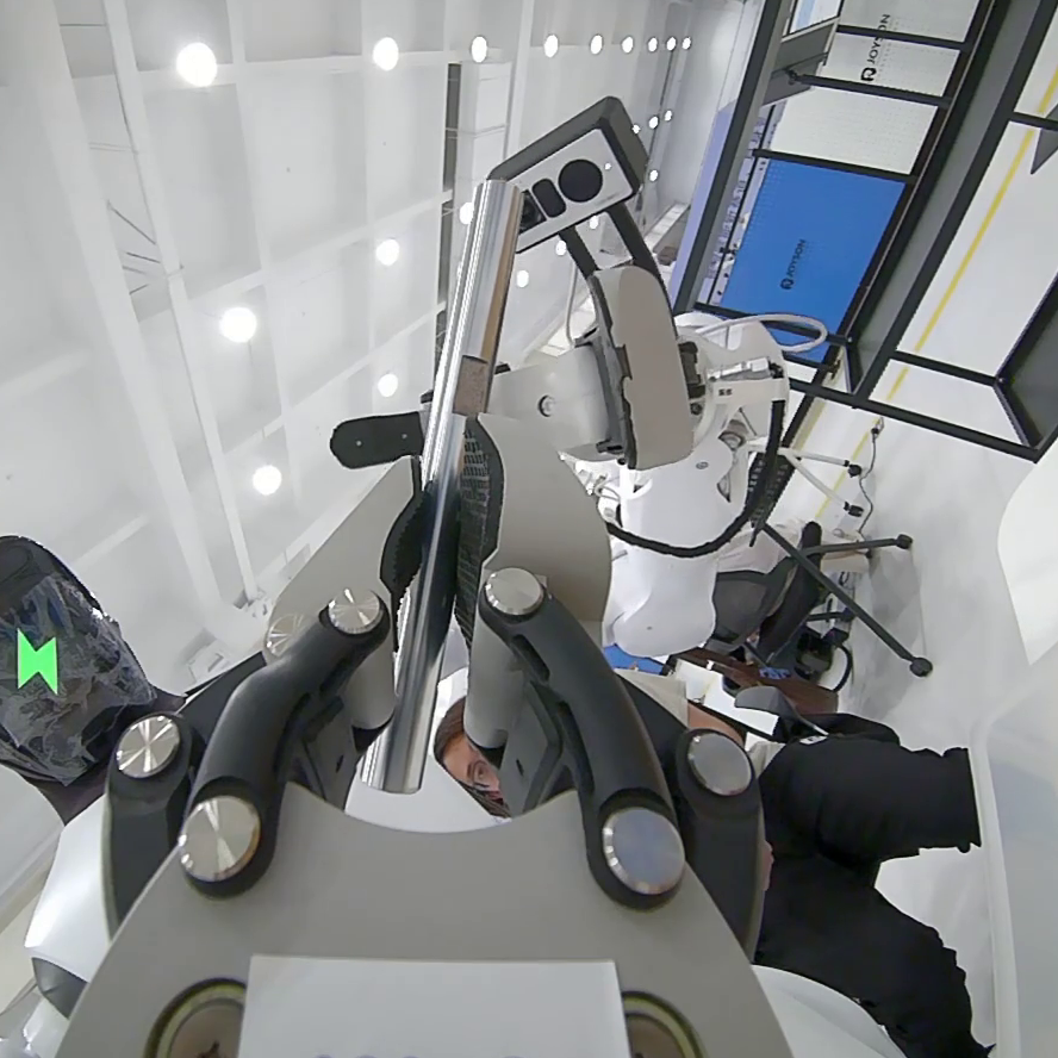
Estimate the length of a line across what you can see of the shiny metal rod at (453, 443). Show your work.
True size ≈ 13.3 cm
Edges: (389, 790), (502, 182)
Size in the image = √((502 - 389)² + (790 - 182)²) = 618 px
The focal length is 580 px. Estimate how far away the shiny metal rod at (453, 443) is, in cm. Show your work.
Distance from the camera = focal length · true size / size in the image = 580 · 13.3 / 618 = 12.5 cm
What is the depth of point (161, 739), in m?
0.074
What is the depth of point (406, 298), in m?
4.719
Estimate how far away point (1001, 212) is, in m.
2.228
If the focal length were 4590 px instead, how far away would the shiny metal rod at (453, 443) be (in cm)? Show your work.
Distance from the camera = focal length · true size / size in the image = 4590 · 13.3 / 618 = 98.8 cm
